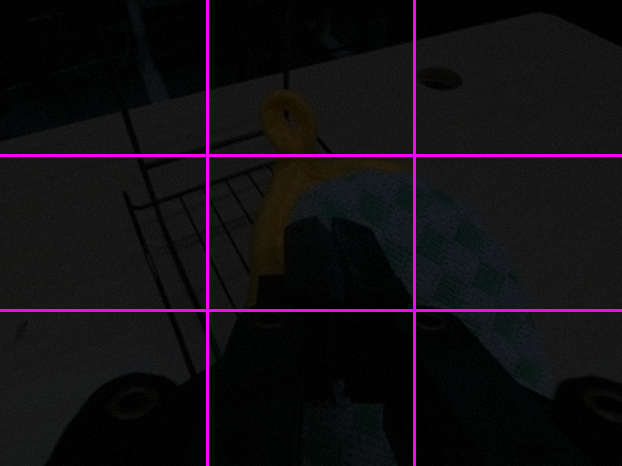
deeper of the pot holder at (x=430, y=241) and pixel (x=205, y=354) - Pixel (x=205, y=354).
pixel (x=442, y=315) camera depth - 7.6cm.
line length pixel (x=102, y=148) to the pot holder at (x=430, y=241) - 34.2cm.
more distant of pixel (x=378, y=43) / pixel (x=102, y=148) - Pixel (x=378, y=43).
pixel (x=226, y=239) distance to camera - 31.7cm.
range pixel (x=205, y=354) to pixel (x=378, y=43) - 175.5cm.
